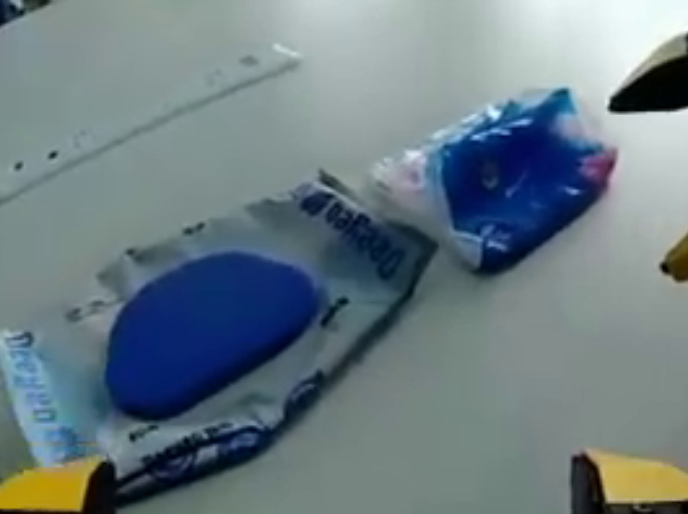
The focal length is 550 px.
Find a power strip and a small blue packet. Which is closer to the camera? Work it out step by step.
Power strip: at (276, 61), depth ≈ 48.9 cm
Small blue packet: at (512, 172), depth ≈ 31.6 cm
Compare the depths: 31.6 < 48.9
Closer: small blue packet
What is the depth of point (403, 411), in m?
0.225
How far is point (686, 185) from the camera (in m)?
0.310
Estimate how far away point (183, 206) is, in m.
0.344
